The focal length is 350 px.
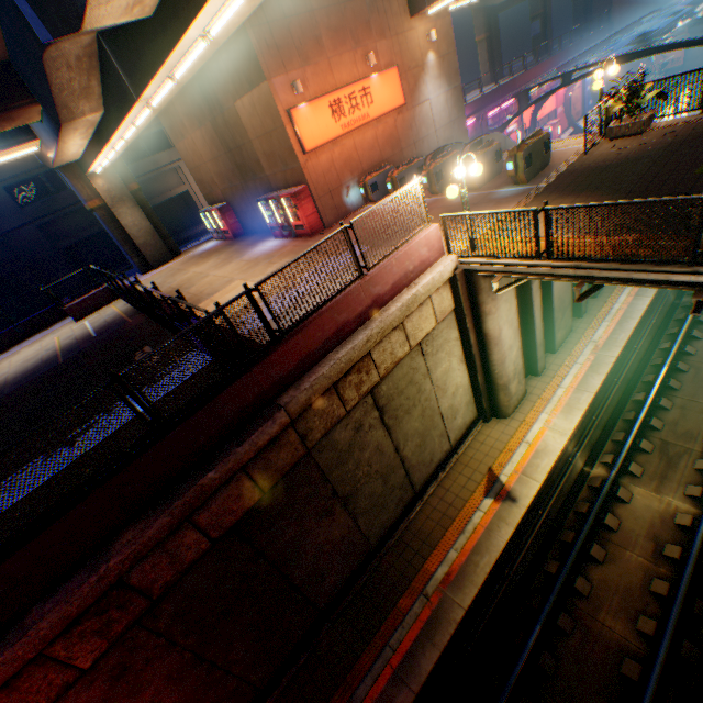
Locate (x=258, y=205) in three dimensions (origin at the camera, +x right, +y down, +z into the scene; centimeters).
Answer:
(-508, -797, 1925)

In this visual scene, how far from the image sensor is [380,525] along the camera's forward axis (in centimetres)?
1005

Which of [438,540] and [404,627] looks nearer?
[404,627]

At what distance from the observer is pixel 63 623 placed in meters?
5.04

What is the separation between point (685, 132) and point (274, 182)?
15.2 meters

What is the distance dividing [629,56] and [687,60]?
30725mm

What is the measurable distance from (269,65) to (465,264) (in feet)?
36.0

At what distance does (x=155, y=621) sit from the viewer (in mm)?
6180

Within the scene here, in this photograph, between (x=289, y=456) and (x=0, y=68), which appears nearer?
(x=289, y=456)

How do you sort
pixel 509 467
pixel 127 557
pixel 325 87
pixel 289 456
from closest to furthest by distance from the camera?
1. pixel 127 557
2. pixel 289 456
3. pixel 509 467
4. pixel 325 87

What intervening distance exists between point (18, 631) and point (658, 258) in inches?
459

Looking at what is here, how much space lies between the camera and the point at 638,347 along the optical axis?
1386 cm

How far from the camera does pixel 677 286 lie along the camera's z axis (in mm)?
6363

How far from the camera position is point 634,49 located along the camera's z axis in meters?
39.9

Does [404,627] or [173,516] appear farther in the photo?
[404,627]

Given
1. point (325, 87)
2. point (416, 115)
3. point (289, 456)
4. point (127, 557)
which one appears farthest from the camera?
point (416, 115)

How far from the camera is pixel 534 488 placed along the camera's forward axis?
10.1m

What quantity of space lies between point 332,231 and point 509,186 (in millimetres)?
7253

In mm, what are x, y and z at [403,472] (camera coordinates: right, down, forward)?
(1519, 3534, 10234)

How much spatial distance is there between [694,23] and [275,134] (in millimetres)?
28198

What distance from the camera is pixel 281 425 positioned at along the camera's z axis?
6773 mm

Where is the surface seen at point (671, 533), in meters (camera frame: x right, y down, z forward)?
(8.39, 4.76, 9.21)

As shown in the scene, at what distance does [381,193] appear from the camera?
1705cm
